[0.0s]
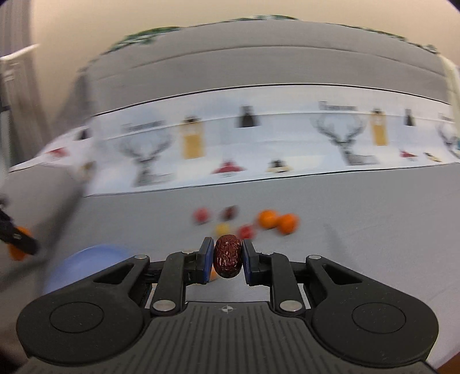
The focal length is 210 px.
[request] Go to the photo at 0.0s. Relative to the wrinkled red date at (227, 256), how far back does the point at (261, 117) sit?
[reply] 47.6 cm.
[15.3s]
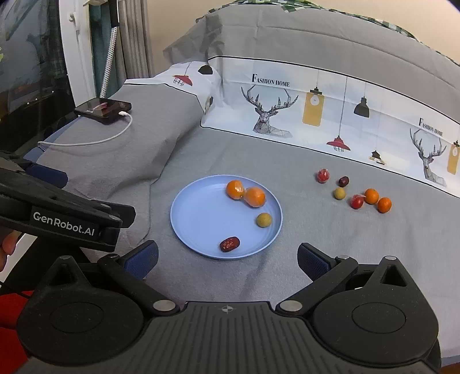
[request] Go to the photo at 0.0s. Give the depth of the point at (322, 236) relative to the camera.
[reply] 35.6 cm.
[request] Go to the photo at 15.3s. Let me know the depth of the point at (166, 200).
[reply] 42.8 cm.
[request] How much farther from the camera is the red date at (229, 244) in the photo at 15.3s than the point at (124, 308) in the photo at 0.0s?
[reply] 28.3 cm.
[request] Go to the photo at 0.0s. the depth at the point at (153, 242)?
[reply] 39.6 cm.
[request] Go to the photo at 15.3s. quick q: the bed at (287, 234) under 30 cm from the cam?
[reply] No.
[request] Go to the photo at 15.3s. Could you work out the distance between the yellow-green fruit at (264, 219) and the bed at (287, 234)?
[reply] 5.1 cm.
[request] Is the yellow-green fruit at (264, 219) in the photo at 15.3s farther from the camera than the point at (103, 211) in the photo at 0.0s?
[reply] No.
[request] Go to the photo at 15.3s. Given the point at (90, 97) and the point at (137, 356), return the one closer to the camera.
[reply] The point at (137, 356).
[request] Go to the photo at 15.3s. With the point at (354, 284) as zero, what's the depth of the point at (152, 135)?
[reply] 34.2 cm.
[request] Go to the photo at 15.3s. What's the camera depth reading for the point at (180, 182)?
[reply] 47.2 cm.
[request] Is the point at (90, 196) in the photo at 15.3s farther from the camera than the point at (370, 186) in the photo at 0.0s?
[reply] No.
